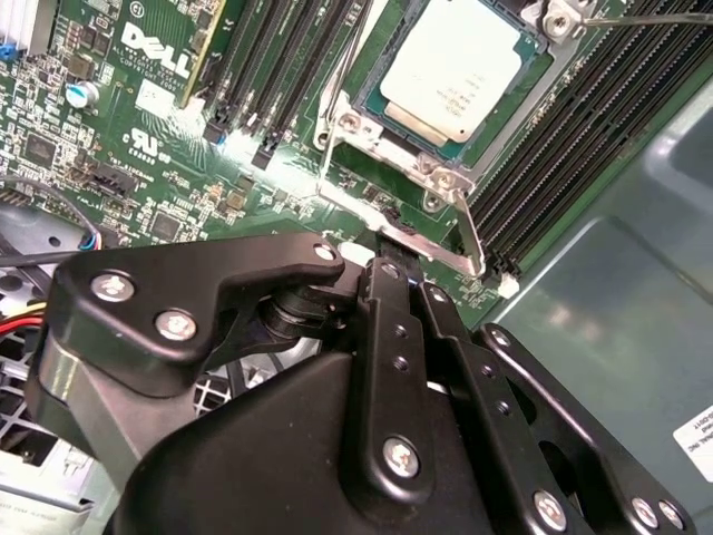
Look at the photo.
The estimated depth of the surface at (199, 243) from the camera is 92 mm.
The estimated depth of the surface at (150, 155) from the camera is 188 mm.
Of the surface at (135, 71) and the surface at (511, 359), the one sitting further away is the surface at (135, 71).
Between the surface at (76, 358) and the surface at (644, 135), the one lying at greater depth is the surface at (644, 135).
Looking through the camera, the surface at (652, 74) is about 171 mm away.
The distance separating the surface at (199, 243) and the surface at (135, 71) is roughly 119 mm.
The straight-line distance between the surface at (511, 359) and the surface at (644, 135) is 135 mm.
